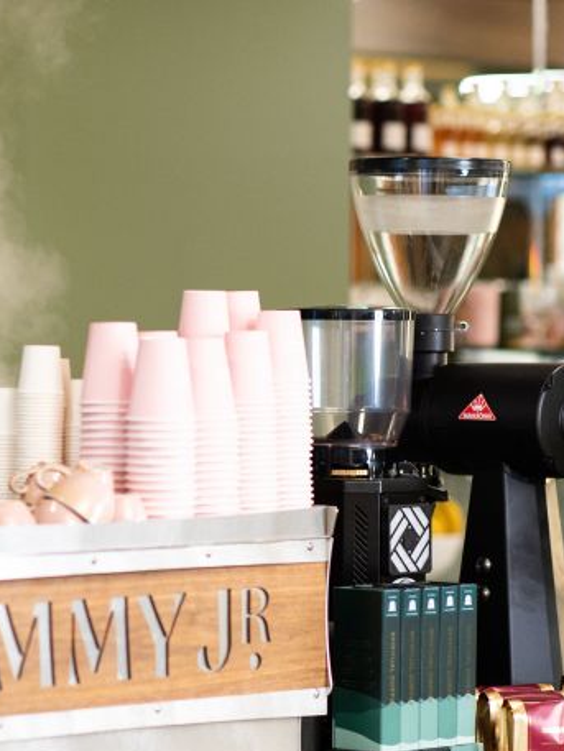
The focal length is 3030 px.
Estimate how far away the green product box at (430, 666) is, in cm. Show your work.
Endpoints: (429, 584), (429, 748)
Actual span ≈ 20.0 cm
Span in pixels = 748 − 584 = 164 px
Distance = focal length × actual span / span in pixels = 3030 × 20.0 / 164 = 369.5 cm
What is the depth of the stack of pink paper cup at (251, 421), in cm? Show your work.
Endpoints: (246, 329), (262, 511)
Actual span ≈ 21.5 cm
Span in pixels = √((262 − 246)² + (511 − 329)²) = 183 px
Distance = focal length × actual span / span in pixels = 3030 × 21.5 / 183 = 356.0 cm
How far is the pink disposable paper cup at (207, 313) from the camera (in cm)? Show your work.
Endpoints: (179, 316), (229, 316)
Actual span ≈ 6.1 cm
Span in pixels = 229 − 179 = 50 px
Distance = focal length × actual span / span in pixels = 3030 × 6.1 / 50 = 369.7 cm
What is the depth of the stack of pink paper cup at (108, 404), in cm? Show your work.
Endpoints: (134, 322), (118, 489)
Actual span ≈ 19.5 cm
Span in pixels = √((134 − 118)² + (489 − 322)²) = 168 px
Distance = focal length × actual span / span in pixels = 3030 × 19.5 / 168 = 351.7 cm
